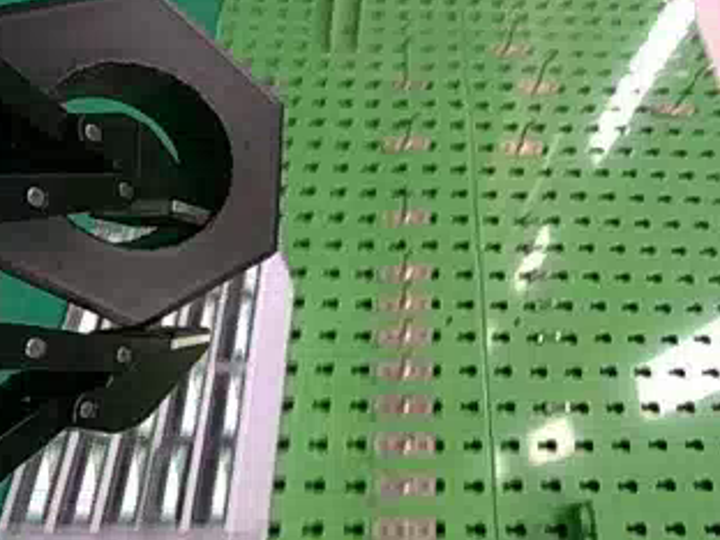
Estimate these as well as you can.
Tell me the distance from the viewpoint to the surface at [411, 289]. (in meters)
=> 0.742 meters
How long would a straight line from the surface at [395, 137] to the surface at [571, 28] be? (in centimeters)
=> 46.7 centimeters
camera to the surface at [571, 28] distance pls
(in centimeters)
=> 98.5 centimeters
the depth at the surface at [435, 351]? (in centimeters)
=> 69.7 centimeters
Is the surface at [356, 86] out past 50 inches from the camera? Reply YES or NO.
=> NO
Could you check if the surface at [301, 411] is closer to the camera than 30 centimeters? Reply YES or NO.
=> NO
